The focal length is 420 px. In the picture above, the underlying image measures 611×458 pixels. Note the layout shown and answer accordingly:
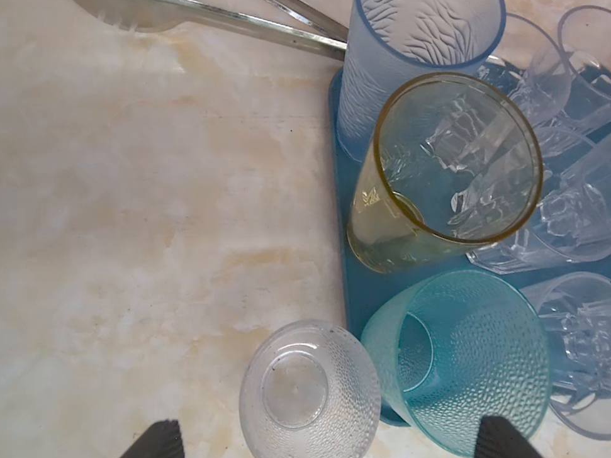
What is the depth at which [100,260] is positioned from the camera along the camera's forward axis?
11.59 inches

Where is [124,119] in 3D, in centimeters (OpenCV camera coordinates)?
(-13.6, -7.9, 32.3)

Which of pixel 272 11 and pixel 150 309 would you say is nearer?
pixel 150 309

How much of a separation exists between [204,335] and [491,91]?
0.225 m

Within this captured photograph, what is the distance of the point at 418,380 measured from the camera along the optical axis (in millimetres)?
299

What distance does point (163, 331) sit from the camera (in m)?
0.289

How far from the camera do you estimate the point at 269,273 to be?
309 mm

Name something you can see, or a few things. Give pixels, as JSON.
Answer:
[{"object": "small clear glass", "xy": [307, 402]}, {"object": "teal glass", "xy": [467, 356]}]

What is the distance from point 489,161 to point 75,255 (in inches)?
10.58

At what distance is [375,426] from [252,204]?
16.9 cm

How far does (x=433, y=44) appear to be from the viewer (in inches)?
11.07

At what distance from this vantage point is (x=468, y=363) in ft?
0.862

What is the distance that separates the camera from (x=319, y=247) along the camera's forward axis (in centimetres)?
31.9

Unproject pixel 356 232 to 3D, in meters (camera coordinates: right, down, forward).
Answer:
(0.035, 0.001, 0.279)

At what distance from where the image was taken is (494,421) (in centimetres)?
9.1

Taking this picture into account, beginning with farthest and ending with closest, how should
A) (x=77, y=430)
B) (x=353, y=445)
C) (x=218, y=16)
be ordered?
1. (x=218, y=16)
2. (x=77, y=430)
3. (x=353, y=445)

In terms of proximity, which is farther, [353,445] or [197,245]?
[197,245]

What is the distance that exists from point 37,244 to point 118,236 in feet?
0.165
